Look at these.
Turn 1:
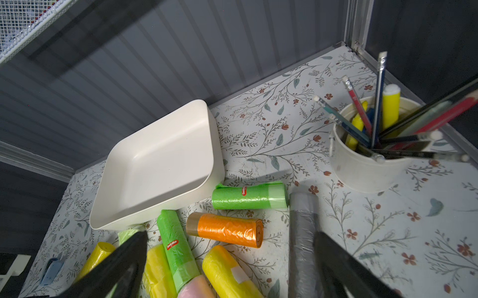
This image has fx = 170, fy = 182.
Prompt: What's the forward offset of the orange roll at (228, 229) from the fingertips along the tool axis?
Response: ~142 mm

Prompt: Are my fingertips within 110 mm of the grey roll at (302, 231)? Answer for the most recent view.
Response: No

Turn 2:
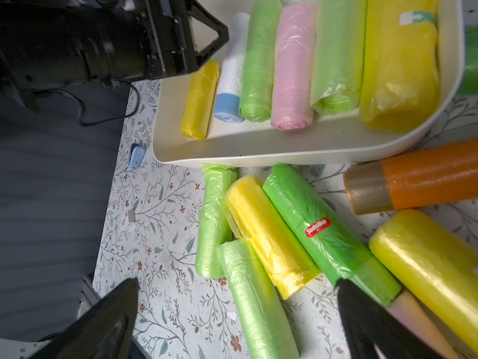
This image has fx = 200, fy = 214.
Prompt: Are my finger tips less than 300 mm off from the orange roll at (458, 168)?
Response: Yes

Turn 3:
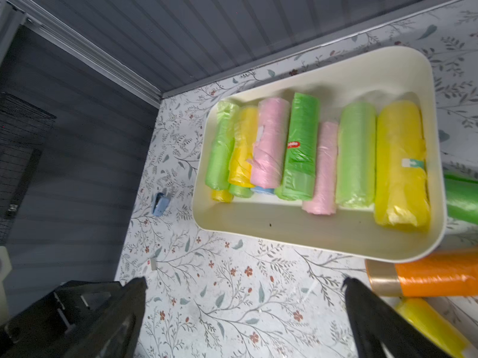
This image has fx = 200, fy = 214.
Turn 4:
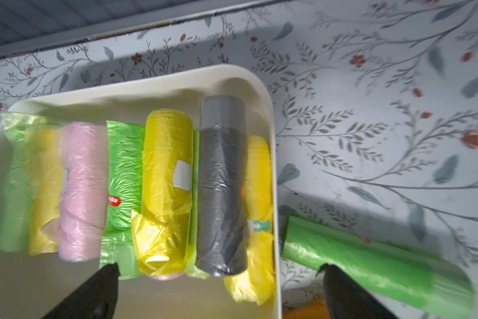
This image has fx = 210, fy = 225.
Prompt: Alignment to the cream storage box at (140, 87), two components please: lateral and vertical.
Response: Left 93 mm, up 50 mm

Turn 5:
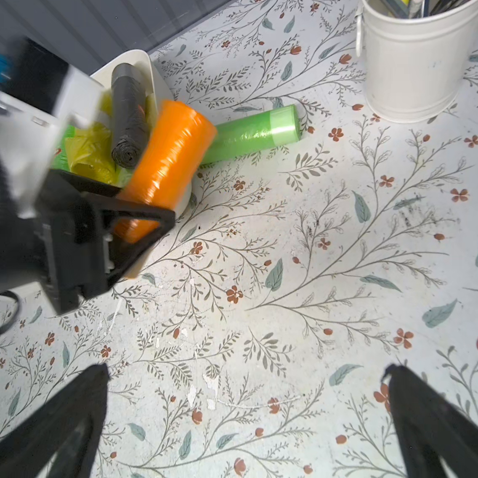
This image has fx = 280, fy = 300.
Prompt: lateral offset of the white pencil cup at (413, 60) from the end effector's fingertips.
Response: Right 136 mm

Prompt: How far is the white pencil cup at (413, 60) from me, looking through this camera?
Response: ~238 mm

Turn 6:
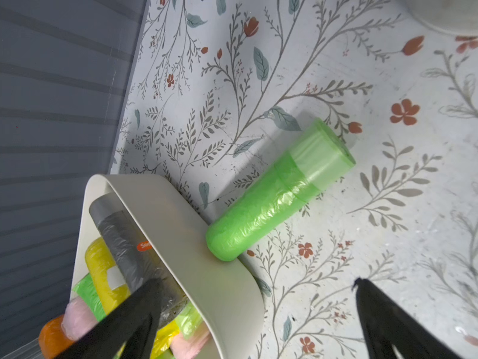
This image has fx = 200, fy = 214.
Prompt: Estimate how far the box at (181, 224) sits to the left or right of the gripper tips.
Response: Left 85 mm

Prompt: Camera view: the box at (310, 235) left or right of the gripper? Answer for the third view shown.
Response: Right

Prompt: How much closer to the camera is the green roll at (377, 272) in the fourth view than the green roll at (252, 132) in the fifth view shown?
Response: 150 mm

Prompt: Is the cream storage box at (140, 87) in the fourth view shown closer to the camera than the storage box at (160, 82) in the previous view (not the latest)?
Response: Yes

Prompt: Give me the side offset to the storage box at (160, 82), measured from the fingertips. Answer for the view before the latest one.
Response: Left 128 mm

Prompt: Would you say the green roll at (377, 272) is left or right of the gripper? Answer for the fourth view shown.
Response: Right

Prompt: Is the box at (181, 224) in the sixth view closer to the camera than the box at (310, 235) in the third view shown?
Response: Yes

